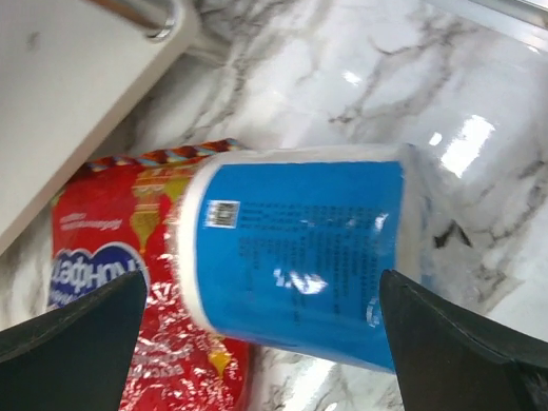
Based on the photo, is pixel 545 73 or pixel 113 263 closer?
pixel 545 73

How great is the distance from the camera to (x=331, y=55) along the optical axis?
0.286m

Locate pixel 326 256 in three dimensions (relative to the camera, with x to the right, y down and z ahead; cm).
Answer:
(2.2, 2.2, 17.4)

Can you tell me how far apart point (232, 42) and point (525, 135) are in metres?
0.216

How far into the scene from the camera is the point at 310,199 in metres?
0.182

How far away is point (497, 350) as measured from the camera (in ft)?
0.248

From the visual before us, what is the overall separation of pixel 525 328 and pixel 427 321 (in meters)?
0.165

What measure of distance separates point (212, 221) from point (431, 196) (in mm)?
136

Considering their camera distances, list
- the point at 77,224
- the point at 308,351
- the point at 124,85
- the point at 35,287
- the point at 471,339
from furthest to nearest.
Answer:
1. the point at 35,287
2. the point at 77,224
3. the point at 124,85
4. the point at 308,351
5. the point at 471,339

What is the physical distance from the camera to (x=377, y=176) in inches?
6.92

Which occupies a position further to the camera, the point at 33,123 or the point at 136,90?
the point at 33,123

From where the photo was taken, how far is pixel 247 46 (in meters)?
0.319

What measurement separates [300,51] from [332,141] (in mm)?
70

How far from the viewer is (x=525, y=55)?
0.230 metres

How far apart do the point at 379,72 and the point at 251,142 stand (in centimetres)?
10.4

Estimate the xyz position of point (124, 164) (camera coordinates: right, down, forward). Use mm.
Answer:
(-121, -33, 337)

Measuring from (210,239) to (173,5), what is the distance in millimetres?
162

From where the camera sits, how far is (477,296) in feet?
0.776

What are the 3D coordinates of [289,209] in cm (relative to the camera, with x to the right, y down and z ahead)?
(0.7, 0.2, 18.5)

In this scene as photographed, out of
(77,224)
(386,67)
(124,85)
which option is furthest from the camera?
(77,224)

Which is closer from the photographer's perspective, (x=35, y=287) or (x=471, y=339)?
(x=471, y=339)

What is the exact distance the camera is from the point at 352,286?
0.169 m

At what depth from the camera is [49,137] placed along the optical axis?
1.089 feet
